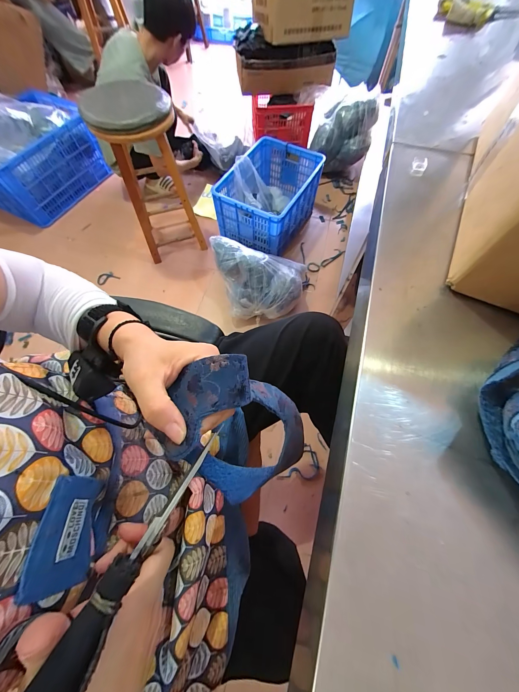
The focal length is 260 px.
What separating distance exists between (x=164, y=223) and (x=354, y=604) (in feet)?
5.446

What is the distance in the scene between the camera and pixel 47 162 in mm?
1402

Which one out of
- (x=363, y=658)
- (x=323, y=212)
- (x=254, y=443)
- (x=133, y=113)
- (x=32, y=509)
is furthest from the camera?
(x=323, y=212)

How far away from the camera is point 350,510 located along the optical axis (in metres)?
0.191

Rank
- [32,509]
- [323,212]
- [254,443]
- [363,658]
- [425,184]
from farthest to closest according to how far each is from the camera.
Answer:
[323,212], [254,443], [425,184], [32,509], [363,658]

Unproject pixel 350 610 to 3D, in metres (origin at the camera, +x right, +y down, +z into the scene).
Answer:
(0.058, 0.170, 0.165)

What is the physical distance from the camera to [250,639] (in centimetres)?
40.4

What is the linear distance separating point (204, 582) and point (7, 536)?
29.7 centimetres

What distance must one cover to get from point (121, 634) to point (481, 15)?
3.776 ft

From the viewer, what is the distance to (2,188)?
134.9cm

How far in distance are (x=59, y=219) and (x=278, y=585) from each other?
2000 mm

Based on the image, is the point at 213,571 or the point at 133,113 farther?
the point at 133,113

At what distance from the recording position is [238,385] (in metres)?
0.183

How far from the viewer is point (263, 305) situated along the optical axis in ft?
3.586

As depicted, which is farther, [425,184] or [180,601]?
[425,184]

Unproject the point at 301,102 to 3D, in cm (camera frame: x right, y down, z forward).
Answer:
(25.7, -148.9, 157.2)

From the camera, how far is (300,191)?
118.8cm

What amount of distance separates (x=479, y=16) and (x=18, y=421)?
43.38 inches

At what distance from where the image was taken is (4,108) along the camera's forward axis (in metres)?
1.237

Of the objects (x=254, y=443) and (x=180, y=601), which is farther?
(x=254, y=443)

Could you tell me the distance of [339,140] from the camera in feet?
4.899

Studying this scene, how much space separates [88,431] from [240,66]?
2.058 metres

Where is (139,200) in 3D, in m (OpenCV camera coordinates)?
(-0.506, -0.614, 1.086)
